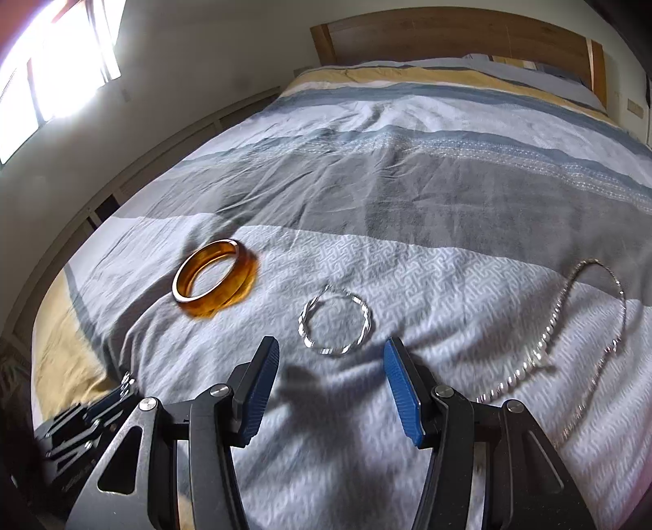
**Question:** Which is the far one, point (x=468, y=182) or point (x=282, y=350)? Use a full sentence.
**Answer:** Comparing how far point (x=468, y=182) and point (x=282, y=350) are from the camera, the farther is point (x=468, y=182).

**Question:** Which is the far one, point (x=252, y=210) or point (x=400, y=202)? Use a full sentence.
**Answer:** Comparing how far point (x=252, y=210) and point (x=400, y=202) are from the camera, the farther is point (x=252, y=210).

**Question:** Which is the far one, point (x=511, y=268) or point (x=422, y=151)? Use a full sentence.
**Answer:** Comparing how far point (x=511, y=268) and point (x=422, y=151) are from the camera, the farther is point (x=422, y=151).

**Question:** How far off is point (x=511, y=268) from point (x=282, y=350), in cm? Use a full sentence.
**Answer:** Going straight from point (x=282, y=350) to point (x=511, y=268) covers 14.1 centimetres.

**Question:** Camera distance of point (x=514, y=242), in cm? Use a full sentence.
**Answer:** From where the picture was taken, point (x=514, y=242) is about 13.5 centimetres away.

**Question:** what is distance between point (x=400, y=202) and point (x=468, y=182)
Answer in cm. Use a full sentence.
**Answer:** The estimated distance from point (x=468, y=182) to point (x=400, y=202) is 7.3 centimetres.

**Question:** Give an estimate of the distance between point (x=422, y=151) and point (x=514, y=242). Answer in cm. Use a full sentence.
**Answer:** Point (x=514, y=242) lies at a distance from point (x=422, y=151) of about 16.9 centimetres.

